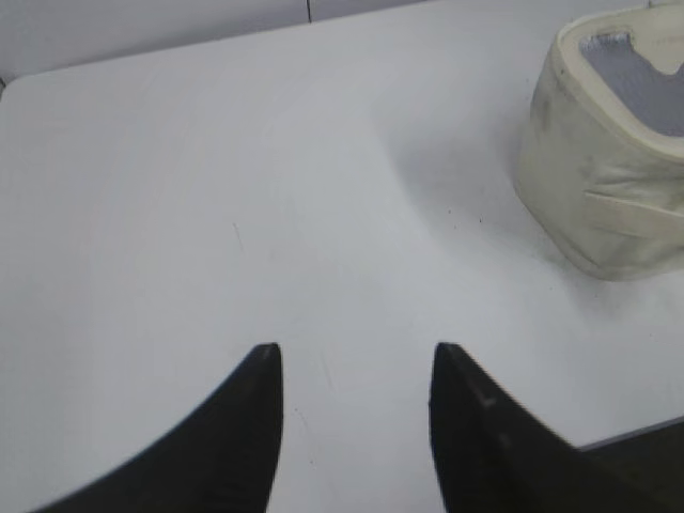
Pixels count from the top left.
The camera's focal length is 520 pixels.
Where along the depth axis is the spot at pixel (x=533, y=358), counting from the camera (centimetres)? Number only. 38.3
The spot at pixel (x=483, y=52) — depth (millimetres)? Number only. 624
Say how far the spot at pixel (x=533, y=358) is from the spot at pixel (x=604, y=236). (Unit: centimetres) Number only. 10.4
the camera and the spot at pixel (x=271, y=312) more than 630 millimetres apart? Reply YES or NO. NO
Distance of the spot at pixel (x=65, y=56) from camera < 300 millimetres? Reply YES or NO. NO
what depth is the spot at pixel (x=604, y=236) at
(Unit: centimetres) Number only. 39.2
